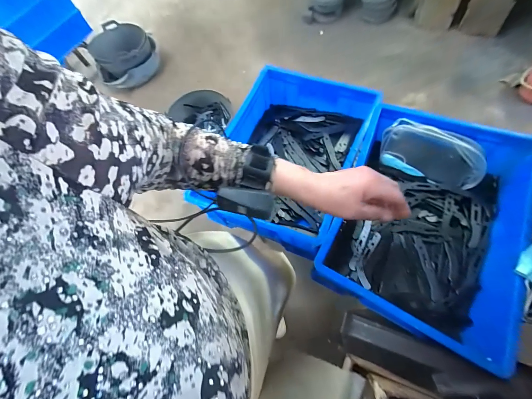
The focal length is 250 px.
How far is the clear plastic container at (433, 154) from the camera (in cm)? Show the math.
Opposite edges: (381, 140), (486, 170)
Physical span ≈ 24.3 cm
Span in the image = √((486 − 381)² + (170 − 140)²) = 109 px
Depth = focal length × physical span / span in the image = 250 × 24.3 / 109 = 55.7 cm
